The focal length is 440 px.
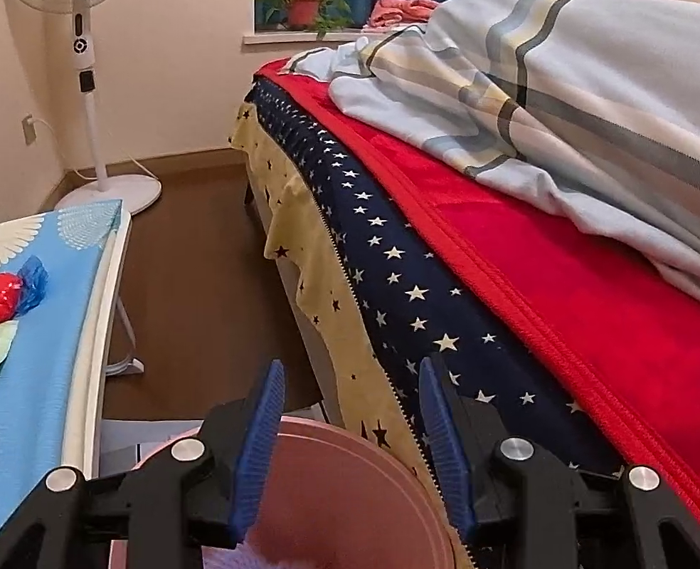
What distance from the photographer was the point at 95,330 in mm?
365

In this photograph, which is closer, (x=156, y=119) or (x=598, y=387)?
(x=598, y=387)

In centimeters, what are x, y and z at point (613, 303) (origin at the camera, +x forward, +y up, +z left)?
(20.6, -1.2, -14.2)

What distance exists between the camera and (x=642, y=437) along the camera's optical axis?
14.1 centimetres

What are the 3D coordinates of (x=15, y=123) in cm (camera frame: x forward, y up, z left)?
(94.3, 45.8, 98.7)

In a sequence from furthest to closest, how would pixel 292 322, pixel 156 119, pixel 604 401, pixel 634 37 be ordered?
pixel 156 119, pixel 292 322, pixel 634 37, pixel 604 401

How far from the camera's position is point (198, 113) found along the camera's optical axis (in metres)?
1.462

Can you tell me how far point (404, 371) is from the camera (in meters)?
0.269

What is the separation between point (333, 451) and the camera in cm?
34.3

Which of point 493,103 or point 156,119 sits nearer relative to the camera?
point 493,103

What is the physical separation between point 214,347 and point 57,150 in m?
1.094

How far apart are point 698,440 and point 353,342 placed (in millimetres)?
288

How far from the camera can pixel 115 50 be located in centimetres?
120.4

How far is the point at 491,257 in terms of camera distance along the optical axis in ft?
0.837

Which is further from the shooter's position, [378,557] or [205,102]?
[205,102]

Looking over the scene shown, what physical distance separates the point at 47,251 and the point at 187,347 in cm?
43.1

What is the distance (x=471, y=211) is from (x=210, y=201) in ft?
4.084

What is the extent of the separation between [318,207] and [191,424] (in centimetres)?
44.2

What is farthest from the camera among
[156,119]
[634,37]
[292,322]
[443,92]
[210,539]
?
[156,119]

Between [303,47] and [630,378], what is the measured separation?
1618 mm

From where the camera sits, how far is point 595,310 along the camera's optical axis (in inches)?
8.01

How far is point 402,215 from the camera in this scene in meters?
0.323

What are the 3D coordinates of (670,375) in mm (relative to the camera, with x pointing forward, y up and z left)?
(160, -44, -148)
